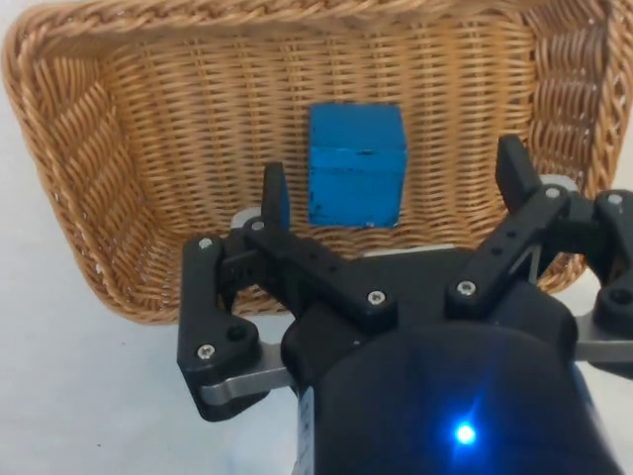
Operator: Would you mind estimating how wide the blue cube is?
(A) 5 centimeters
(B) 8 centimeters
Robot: (A)
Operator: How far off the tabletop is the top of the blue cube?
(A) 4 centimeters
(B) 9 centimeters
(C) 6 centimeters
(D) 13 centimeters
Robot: (C)
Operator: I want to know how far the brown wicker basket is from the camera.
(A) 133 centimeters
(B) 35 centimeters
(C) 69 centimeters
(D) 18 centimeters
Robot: (B)
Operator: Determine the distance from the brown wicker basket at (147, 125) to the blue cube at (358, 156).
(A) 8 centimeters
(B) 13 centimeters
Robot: (B)
